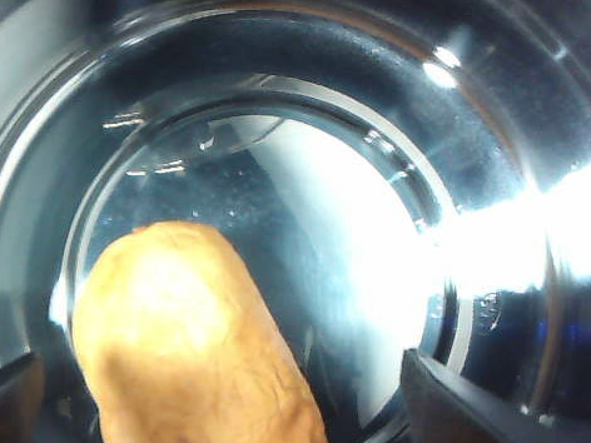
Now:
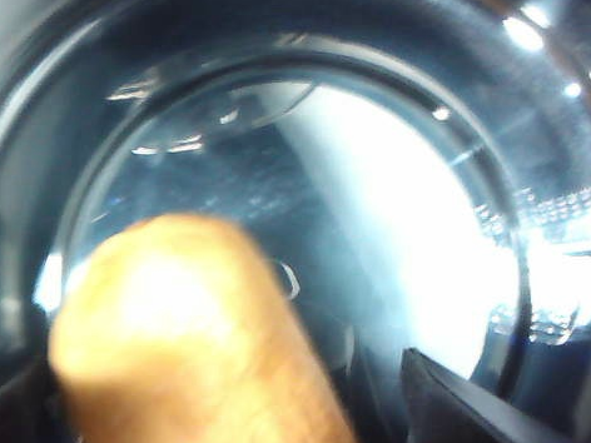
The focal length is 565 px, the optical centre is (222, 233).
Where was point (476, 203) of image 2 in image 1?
[412, 212]
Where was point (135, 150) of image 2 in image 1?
[129, 172]
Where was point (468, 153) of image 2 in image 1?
[403, 172]
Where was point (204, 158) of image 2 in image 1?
[188, 178]
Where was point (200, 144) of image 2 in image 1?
[184, 166]
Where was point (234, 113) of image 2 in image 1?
[212, 140]
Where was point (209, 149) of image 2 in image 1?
[192, 170]
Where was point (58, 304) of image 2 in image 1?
[61, 302]
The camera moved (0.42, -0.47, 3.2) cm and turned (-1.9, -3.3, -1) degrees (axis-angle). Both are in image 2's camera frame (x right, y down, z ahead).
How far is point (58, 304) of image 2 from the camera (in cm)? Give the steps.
Match in image 1: (61, 302)
Lens distortion: small
Corrected for the turn = (61, 302) rotated by (1.9, 3.3, 1) degrees = (95, 280)
Parallax in x = 95 - 58 = 37 px
Pixels from centre = 95 - 222 = -127 px
Depth = (focal length * move right - pixels from centre * move ahead) / parallax = (565 * 0.42 - (-127) * 3.2) / 37 = (237.3 - (-406.4)) / 37 = 643.7 / 37 = 17.4 cm
